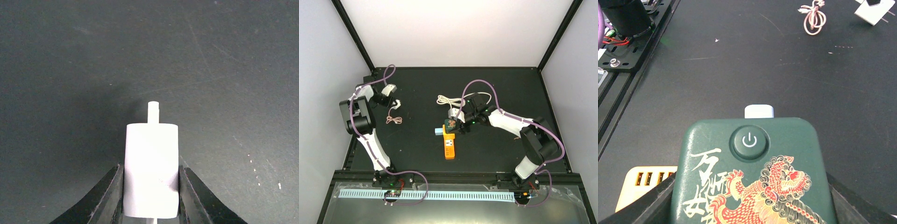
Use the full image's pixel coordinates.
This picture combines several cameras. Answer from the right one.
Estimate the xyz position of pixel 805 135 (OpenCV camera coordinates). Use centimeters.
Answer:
(2.5, 1.0, 7.6)

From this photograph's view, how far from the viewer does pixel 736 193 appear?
0.06 metres

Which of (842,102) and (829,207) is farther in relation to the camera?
(842,102)

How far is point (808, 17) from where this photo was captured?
1.157ft

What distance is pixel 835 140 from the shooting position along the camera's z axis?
0.738 feet

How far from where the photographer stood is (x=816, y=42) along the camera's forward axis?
32.0cm

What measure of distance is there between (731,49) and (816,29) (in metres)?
0.16

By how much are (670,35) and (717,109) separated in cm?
20.2

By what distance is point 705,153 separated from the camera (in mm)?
72

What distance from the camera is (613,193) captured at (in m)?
0.20

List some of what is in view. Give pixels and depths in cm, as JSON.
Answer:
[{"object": "dark green cube", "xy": [750, 173], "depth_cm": 6.8}]

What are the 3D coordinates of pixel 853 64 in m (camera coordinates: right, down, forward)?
(0.171, -0.077, 0.289)

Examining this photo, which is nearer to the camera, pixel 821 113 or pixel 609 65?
pixel 821 113

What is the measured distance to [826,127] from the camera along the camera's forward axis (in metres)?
0.23

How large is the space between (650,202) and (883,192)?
0.750 feet

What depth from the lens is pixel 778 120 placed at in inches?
3.12
